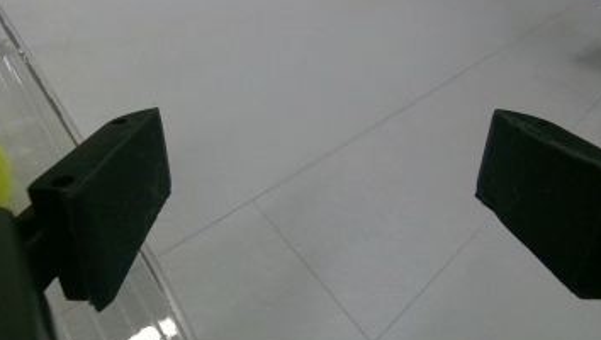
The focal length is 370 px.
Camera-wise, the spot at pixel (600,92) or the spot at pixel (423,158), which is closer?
The spot at pixel (423,158) is closer.
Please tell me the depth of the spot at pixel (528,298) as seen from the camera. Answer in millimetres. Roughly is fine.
Roughly 200 mm.
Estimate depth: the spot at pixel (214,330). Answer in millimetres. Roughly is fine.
Close to 159 mm.
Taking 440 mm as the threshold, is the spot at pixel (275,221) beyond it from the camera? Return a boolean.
false
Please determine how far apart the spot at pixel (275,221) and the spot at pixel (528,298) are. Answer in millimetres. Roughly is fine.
143 mm
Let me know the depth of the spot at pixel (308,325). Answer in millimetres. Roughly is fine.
It's roughly 168 mm from the lens.
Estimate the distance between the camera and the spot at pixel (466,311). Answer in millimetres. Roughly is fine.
Maybe 188 mm.
